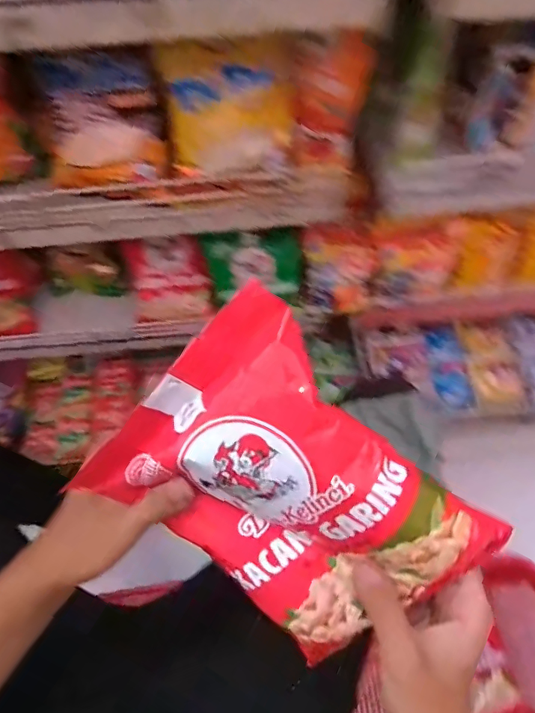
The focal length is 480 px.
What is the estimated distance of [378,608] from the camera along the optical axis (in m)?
0.277

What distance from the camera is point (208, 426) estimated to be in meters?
0.247

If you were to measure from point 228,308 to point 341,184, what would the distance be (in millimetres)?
314

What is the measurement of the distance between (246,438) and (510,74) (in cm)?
39.1

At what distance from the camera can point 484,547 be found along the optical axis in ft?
0.893

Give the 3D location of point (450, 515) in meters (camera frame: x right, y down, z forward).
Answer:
(0.100, 0.087, 0.262)

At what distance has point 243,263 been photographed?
0.611 m

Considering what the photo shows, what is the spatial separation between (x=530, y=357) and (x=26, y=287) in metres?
0.875

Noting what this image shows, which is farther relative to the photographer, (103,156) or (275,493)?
(103,156)

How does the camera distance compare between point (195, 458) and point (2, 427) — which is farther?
point (2, 427)

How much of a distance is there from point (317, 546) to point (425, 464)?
0.219 m

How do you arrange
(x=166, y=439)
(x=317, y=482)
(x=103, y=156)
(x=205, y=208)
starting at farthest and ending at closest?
1. (x=205, y=208)
2. (x=103, y=156)
3. (x=166, y=439)
4. (x=317, y=482)

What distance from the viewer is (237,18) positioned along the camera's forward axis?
328 millimetres

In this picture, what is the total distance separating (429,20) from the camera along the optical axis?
377mm

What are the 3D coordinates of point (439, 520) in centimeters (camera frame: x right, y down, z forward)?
(9.3, 8.8, 25.9)

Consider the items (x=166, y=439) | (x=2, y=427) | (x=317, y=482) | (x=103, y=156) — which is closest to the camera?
(x=317, y=482)

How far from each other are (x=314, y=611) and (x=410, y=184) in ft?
1.377

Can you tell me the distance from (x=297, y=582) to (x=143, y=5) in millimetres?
377

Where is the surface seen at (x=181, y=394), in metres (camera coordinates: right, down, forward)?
(-0.045, 0.020, 0.254)

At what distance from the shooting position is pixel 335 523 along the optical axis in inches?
10.08

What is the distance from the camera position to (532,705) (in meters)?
0.778

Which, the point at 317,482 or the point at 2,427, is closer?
the point at 317,482

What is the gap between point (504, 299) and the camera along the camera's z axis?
0.712 metres
